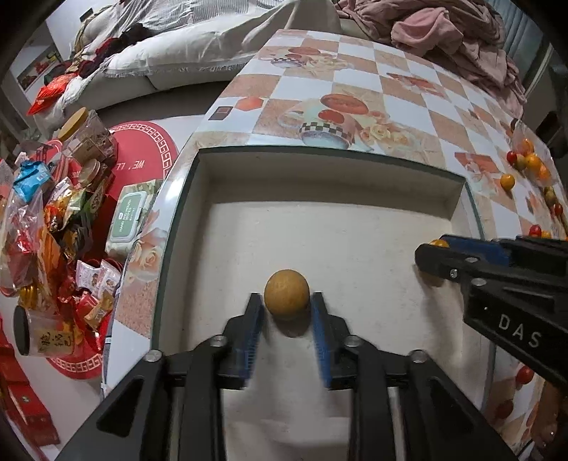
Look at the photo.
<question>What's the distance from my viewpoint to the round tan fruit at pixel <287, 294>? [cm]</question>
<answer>10.9 centimetres</answer>
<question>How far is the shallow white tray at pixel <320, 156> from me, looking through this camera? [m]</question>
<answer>0.142 metres</answer>
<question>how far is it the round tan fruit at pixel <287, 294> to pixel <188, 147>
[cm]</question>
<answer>16.9 centimetres</answer>
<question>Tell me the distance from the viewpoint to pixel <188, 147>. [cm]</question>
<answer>19.0 centimetres</answer>
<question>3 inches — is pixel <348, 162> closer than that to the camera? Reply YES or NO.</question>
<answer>NO</answer>
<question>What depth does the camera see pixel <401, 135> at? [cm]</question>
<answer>19.2 centimetres</answer>
